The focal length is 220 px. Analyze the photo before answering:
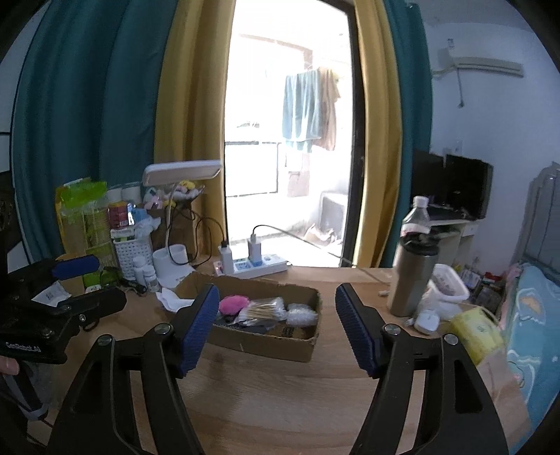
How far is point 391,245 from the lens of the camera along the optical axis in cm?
106.3

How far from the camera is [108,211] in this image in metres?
0.412

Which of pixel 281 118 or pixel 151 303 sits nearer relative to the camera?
pixel 151 303

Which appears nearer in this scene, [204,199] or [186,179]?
[186,179]

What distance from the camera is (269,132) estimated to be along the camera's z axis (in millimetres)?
1746

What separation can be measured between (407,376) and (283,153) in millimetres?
1888

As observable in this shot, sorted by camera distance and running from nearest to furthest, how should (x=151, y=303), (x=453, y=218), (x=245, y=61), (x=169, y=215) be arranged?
(x=151, y=303), (x=169, y=215), (x=453, y=218), (x=245, y=61)

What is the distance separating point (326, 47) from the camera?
132.2cm

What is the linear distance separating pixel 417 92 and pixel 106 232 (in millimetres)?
1852

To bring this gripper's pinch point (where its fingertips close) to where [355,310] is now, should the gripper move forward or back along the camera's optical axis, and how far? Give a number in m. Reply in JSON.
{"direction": "back", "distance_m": 0.039}

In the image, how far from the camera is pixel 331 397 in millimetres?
229

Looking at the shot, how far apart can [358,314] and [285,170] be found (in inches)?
72.86

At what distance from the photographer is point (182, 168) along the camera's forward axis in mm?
325

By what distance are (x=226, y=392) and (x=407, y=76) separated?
4.631ft

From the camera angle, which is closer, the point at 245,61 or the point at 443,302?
the point at 443,302

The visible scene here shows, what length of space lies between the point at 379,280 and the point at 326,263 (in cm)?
139.2

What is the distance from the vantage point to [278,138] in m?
1.748

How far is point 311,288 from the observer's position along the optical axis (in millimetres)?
378

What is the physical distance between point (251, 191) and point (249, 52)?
1.321 m

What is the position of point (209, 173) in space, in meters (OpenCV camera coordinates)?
(-0.129, -0.106, 0.391)

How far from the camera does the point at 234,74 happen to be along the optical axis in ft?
4.869

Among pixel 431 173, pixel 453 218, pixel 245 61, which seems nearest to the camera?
pixel 453 218

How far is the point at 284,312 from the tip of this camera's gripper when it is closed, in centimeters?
21.9

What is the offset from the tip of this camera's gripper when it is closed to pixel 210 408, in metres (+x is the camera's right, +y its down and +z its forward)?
(-0.092, 0.209, 0.079)

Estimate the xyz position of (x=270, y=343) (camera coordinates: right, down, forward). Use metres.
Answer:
(-0.010, 0.163, 0.279)

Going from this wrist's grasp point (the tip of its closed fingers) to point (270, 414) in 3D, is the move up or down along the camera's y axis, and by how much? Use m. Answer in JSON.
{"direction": "down", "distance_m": 0.209}

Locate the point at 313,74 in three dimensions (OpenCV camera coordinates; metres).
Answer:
(0.299, -1.263, 1.409)
